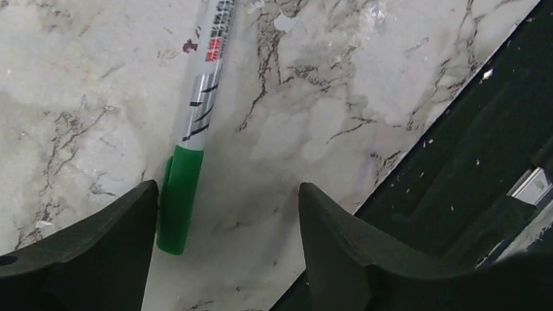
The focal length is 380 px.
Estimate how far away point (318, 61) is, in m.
0.15
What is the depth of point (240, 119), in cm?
15.0
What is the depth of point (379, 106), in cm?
15.2
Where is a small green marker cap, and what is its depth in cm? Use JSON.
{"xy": [182, 172], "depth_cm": 14.7}
